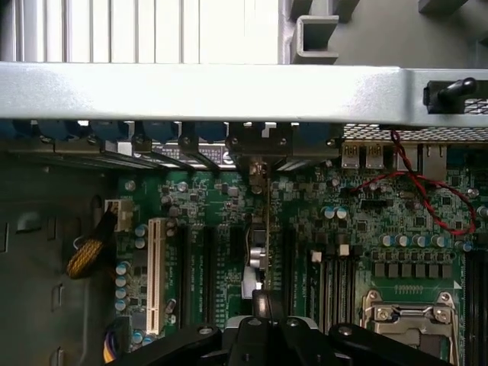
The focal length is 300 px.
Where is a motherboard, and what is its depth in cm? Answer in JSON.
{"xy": [361, 257], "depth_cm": 23.5}
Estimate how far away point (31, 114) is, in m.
0.087
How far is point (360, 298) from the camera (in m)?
0.234
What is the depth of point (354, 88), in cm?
8.6
